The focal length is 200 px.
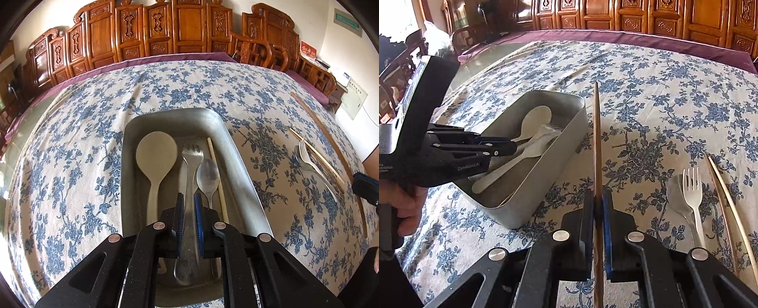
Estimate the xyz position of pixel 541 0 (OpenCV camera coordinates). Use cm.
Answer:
(-27.0, -122.8, 130.6)

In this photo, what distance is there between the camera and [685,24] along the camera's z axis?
85.7 centimetres

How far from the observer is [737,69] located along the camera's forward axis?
0.406 meters

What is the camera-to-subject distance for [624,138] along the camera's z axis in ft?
0.996

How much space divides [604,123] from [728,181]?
217 millimetres

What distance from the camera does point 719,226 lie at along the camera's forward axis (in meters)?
0.179

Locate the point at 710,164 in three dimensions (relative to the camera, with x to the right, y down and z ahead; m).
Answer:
(0.194, 0.017, 0.233)

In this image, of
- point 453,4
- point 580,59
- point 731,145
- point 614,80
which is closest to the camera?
point 731,145

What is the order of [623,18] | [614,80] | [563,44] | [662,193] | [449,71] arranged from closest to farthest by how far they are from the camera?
1. [449,71]
2. [662,193]
3. [614,80]
4. [563,44]
5. [623,18]

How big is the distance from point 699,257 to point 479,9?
202.4 centimetres

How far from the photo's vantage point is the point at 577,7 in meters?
1.182

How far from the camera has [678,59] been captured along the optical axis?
1.548 feet

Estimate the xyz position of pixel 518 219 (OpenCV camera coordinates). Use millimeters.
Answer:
(-59, 75, 222)

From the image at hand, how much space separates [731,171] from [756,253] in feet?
0.413

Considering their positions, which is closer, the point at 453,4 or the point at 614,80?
the point at 614,80

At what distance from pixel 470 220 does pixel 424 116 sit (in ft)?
0.561

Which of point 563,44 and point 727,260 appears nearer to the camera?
point 727,260

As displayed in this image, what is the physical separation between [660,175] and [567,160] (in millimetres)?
128

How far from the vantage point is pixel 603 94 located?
396mm

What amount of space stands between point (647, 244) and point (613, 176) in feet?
0.630

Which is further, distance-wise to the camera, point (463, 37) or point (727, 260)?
point (463, 37)

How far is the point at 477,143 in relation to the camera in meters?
0.229

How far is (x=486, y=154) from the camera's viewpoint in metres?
0.189
